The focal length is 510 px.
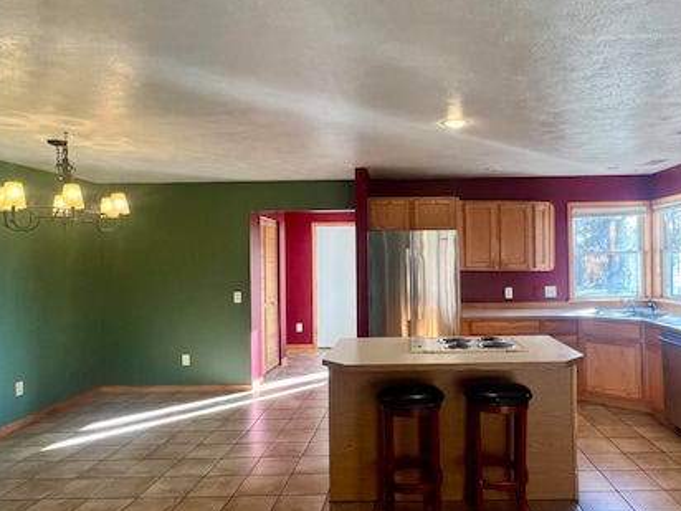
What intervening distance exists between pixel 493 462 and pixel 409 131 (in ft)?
7.11

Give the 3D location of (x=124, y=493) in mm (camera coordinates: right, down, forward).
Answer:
(-1329, 1497, 3413)

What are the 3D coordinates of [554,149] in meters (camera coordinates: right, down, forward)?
(1.74, -0.86, 3.89)

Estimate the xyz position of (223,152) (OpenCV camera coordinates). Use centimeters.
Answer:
(-90, -82, 420)

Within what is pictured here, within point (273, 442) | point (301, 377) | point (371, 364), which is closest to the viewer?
point (371, 364)

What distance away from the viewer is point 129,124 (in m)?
3.37

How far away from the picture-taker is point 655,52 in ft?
6.56

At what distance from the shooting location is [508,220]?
17.0 ft

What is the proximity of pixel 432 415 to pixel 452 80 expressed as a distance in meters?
1.76

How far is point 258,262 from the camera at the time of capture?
19.9ft

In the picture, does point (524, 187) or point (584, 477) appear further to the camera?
point (524, 187)

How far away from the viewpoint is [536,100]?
8.77 feet

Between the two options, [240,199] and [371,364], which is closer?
[371,364]

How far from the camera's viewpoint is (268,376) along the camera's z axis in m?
6.47

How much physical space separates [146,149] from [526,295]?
390cm

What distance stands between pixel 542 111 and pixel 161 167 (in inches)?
138

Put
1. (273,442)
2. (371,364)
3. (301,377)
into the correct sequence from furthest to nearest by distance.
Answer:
(301,377) → (273,442) → (371,364)

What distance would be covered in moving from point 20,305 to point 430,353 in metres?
3.85

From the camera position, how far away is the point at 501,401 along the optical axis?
8.62 ft

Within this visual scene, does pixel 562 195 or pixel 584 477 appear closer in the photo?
pixel 584 477

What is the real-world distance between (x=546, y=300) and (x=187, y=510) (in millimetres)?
3922

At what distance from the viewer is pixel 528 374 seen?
2.96 meters

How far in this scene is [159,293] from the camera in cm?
596
